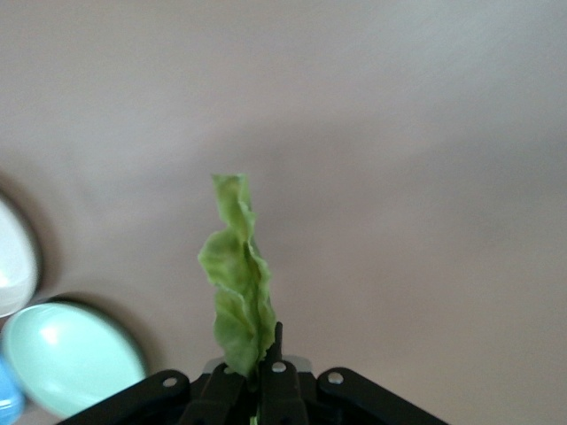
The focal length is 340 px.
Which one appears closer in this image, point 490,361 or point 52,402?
point 490,361

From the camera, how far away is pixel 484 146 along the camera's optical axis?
11.25 inches

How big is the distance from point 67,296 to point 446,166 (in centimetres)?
46.4

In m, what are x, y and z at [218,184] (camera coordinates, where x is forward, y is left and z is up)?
(0.122, 0.024, 0.010)

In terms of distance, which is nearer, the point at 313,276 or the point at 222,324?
the point at 222,324

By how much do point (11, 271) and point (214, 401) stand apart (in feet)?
1.530

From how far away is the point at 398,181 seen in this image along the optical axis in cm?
30.9

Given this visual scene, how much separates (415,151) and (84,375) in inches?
19.71

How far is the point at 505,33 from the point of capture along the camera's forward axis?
0.256m

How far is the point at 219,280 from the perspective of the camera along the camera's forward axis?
0.119m

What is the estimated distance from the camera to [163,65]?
1.026 feet

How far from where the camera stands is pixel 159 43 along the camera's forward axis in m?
0.307

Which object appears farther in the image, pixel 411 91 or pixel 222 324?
pixel 411 91

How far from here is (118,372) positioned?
44.6 cm

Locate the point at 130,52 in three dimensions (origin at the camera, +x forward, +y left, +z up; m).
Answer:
(0.314, 0.143, 0.149)

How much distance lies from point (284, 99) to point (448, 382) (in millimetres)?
347

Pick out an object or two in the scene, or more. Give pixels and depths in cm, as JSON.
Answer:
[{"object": "lettuce", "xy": [235, 283], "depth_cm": 11.4}, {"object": "mint plate", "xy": [72, 354], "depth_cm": 45.2}]

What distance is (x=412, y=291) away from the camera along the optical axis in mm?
344
